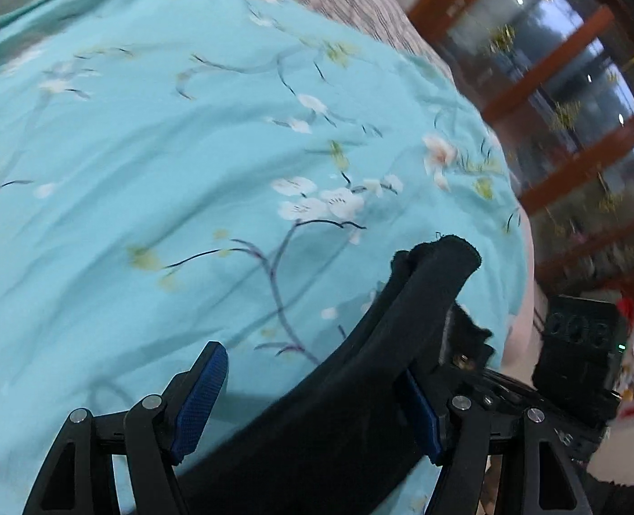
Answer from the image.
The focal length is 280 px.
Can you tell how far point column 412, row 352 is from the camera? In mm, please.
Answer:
Approximately 89 mm
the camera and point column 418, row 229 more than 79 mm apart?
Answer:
Yes
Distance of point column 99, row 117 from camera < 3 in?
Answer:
No
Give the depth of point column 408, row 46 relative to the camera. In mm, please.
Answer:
Approximately 982 mm
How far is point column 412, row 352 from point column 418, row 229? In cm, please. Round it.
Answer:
Approximately 12 cm
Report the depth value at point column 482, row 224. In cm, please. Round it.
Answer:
Approximately 23 cm
